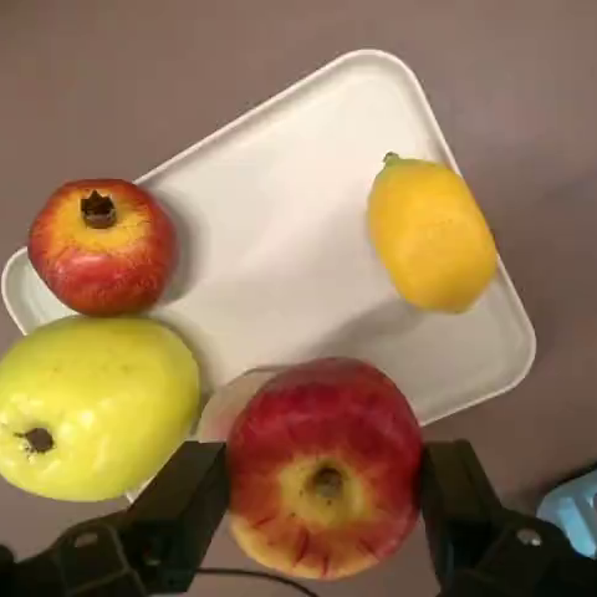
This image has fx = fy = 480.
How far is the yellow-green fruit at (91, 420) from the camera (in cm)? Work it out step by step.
Physical size ~ 10.1 cm
Opposite edges: (91, 317), (91, 501)
Apparent size = 501 - 317 = 184 px
Distance from the camera = focal length * physical size / apparent size = 480 * 10.1 / 184 = 26.3 cm
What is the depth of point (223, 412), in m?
0.275
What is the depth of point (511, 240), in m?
0.289
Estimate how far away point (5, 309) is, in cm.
33.4
